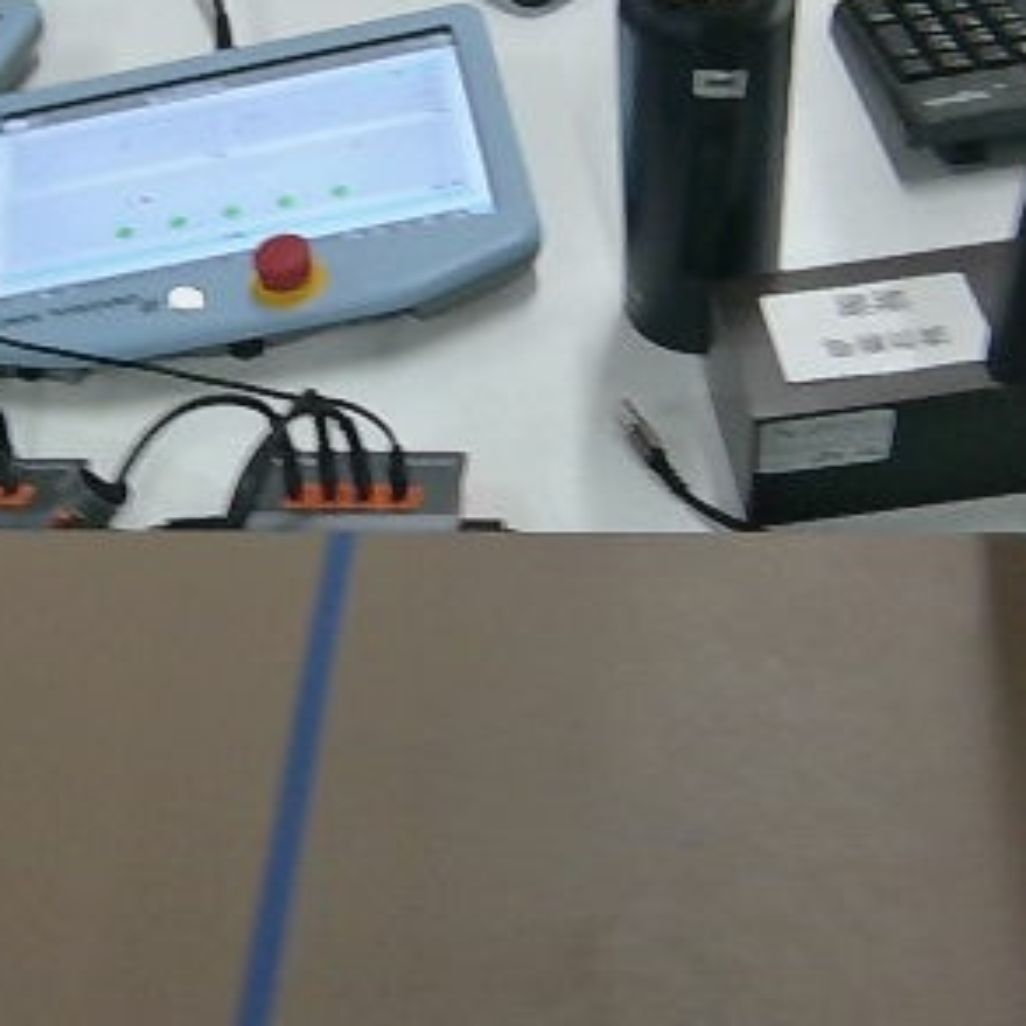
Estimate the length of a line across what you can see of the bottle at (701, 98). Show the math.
Physical size ≈ 6.2 cm
Edge pixels: (621, 98), (786, 98)
Size in pixels = 786 - 621 = 165 px
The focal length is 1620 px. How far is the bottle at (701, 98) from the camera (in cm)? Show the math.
Depth = focal length × physical size / size in pixels = 1620 × 6.2 / 165 = 60.9 cm
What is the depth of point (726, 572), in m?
0.524
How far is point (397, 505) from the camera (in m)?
0.622
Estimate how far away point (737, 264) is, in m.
0.664
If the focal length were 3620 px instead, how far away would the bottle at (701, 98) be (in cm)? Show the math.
Depth = focal length × physical size / size in pixels = 3620 × 6.2 / 165 = 136.0 cm
